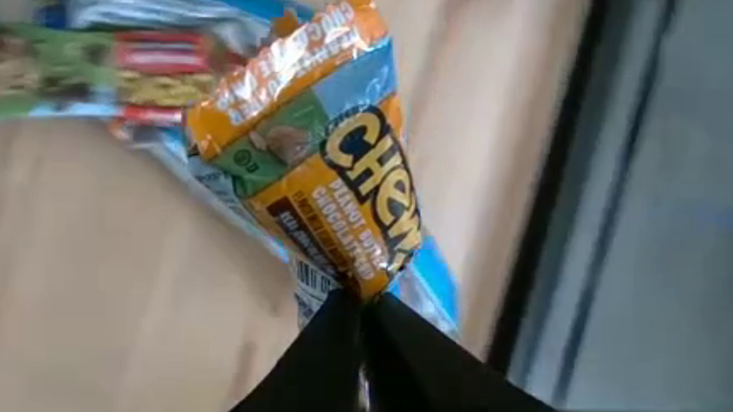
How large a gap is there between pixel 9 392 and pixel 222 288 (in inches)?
3.37

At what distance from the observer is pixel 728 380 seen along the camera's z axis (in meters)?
0.48

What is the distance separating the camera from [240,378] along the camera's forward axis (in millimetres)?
232

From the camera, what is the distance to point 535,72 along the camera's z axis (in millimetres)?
313

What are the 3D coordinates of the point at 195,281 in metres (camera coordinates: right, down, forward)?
(-0.069, 0.030, 0.217)

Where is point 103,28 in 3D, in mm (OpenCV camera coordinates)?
(-84, -57, 170)

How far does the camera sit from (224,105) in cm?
8.8

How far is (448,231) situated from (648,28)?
0.645ft

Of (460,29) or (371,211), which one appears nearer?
(371,211)

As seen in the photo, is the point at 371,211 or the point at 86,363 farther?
the point at 86,363

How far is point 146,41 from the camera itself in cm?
17.4

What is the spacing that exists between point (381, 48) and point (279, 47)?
1.7 cm

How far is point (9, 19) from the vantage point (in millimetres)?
170

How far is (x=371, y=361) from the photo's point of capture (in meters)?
0.09

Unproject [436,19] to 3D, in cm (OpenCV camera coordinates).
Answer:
(3.2, -8.9, 27.2)

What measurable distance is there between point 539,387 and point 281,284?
0.18m

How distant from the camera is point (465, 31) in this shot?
0.929 ft

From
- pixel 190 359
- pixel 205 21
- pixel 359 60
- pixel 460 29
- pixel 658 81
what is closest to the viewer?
pixel 359 60

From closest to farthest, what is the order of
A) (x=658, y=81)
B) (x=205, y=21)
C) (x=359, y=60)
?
(x=359, y=60), (x=205, y=21), (x=658, y=81)

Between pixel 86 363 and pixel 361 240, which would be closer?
pixel 361 240

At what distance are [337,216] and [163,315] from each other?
0.470 feet

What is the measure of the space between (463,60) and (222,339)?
177 millimetres

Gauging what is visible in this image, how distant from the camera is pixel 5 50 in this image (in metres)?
0.15
